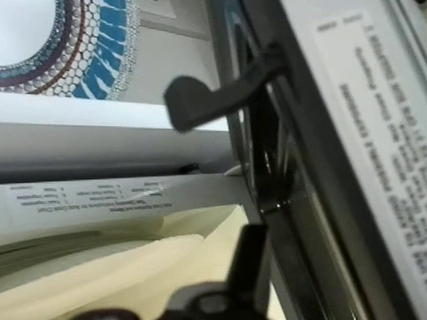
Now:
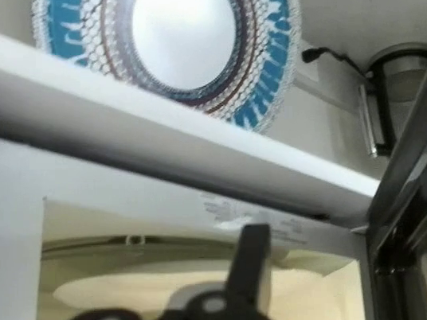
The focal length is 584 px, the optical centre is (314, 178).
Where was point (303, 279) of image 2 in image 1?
[184, 246]
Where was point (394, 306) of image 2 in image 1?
[291, 240]
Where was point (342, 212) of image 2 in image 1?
[212, 155]
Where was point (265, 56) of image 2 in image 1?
[99, 3]
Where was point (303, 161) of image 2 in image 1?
[133, 112]
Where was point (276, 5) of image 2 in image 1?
out of view
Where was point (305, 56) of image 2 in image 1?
out of view
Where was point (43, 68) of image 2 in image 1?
out of view
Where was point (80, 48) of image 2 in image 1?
out of view
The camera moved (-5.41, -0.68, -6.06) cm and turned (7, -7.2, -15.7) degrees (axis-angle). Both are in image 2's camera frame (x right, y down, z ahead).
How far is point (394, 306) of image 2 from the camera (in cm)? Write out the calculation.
Match in image 1: (291, 240)
Lens distortion: small
Corrected for the turn = (291, 240) rotated by (-7, 7.2, 15.7) degrees = (338, 314)
Shift in x = 338 - 394 = -56 px
Pixels from centre = 338 - 314 = 24 px
Depth = (focal length * move right - pixels from centre * move ahead) / shift = (584 * (-5.41) - 24 * (-6.06)) / (-56) = (-3159.44 - (-145.44)) / (-56) = -3014 / (-56) = 53.8 cm
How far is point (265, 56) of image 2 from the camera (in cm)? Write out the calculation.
Match in image 1: (99, 3)
Lens distortion: small
Corrected for the turn = (99, 3) rotated by (-7, 7.2, 15.7) degrees = (225, 44)
Shift in x = 225 - 265 = -40 px
Pixels from centre = 225 - 314 = -89 px
Depth = (focal length * move right - pixels from centre * move ahead) / shift = (584 * (-5.41) - (-89) * (-6.06)) / (-40) = (-3159.44 - 539.34) / (-40) = -3698.78 / (-40) = 92.5 cm
